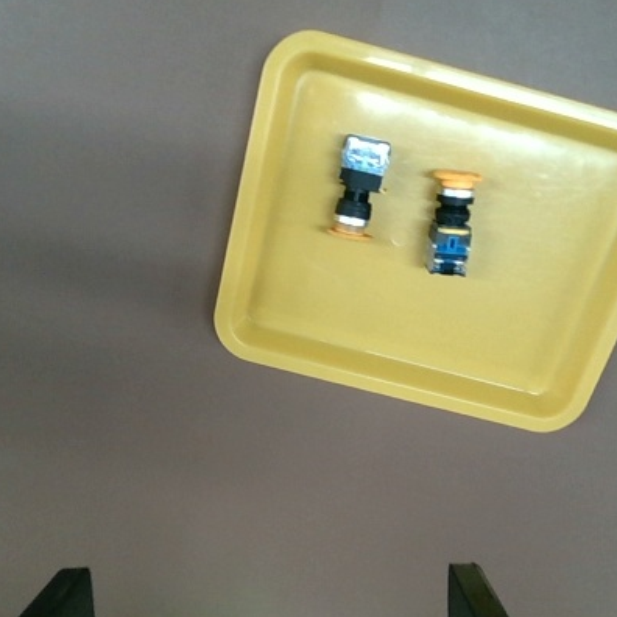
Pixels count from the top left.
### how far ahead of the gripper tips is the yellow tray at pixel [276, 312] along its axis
38.2 cm

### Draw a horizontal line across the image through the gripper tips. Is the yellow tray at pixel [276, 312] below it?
no

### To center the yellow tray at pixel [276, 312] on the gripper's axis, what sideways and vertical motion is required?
1.6 cm to the left, 5.3 cm up

